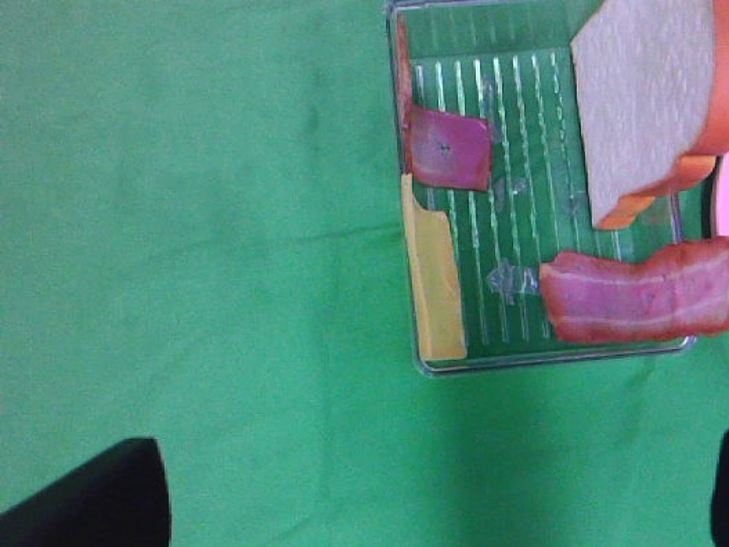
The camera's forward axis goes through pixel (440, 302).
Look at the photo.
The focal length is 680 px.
What are the components, in cm, of the vector that starts at the fingertips and ends at the bacon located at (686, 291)? Use camera axes x right, y down, z forward.
Answer:
[11.5, -3.7, 19.9]
Using the camera's axis convention (x right, y down, z forward), give the vector in cm that goes from the gripper's fingertips to the bread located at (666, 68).
Answer:
[9.4, -12.9, 16.6]
